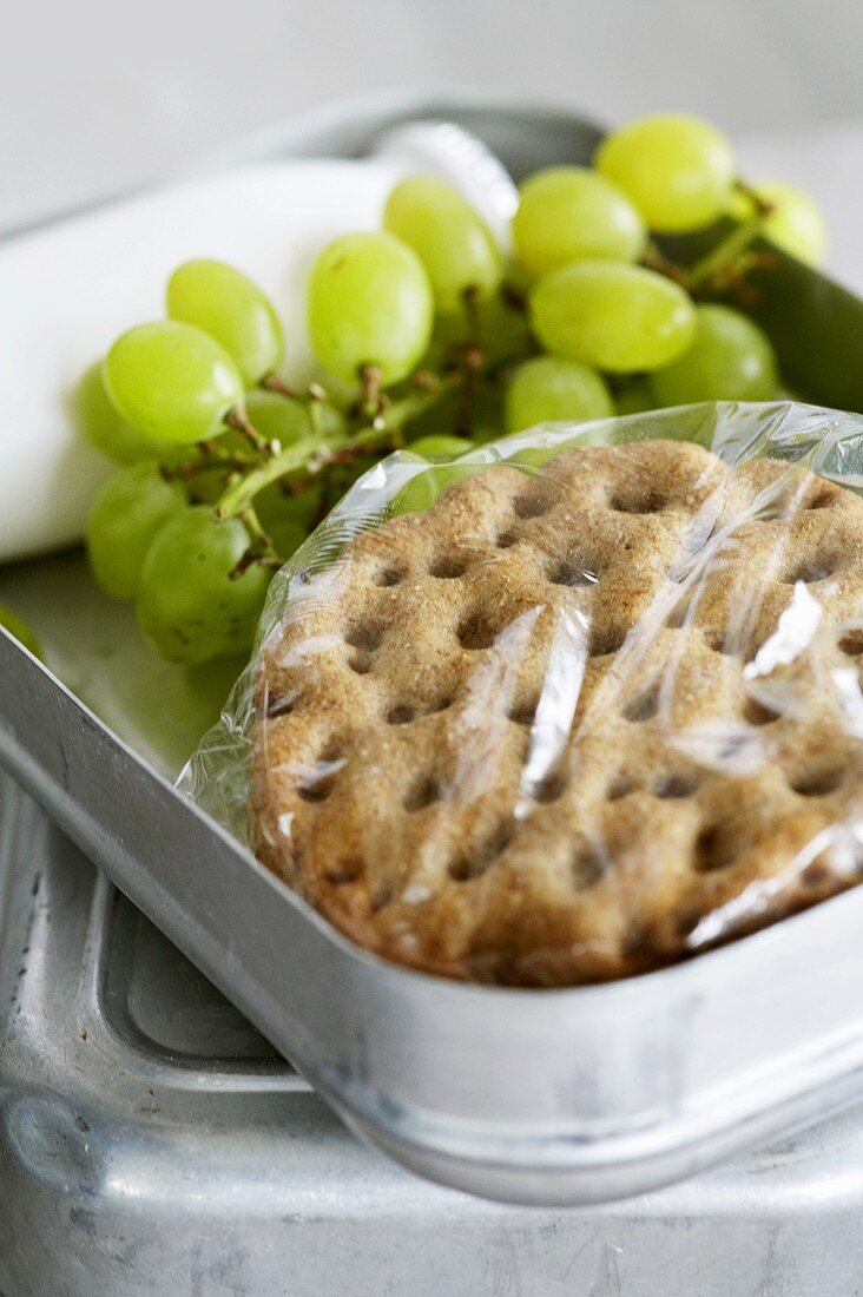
How much further from the lens than point (x=480, y=861) is the green grape at (x=613, y=315)?
[A] 3.7 cm
[B] 14.9 cm
[C] 5.8 cm
[D] 9.3 cm
Answer:
D
What distance is the grape stem at (x=329, y=449) from the camera at?
[A] 18.3 cm
[B] 104.2 cm
[C] 58.3 cm
[D] 32.7 cm
Answer:
D
How much farther from the camera is point (x=274, y=146) than point (x=462, y=613)?
[A] 15.2 cm
[B] 21.7 cm
Answer:
A
Distance of the grape stem at (x=329, y=449) relative to the green grape at (x=613, y=315)?
[A] 10.1 cm
[B] 2.6 cm
[C] 5.1 cm
Answer:
C
distance from camera to the bunch of green grapes at (x=414, y=366)?
[A] 17.2 cm
[B] 34.9 cm
[C] 8.4 cm
[D] 71.1 cm
Answer:
B
need distance point (x=274, y=146) to the bunch of green grapes at (x=414, y=366)
[A] 9.7 cm
[B] 4.8 cm
Answer:
A
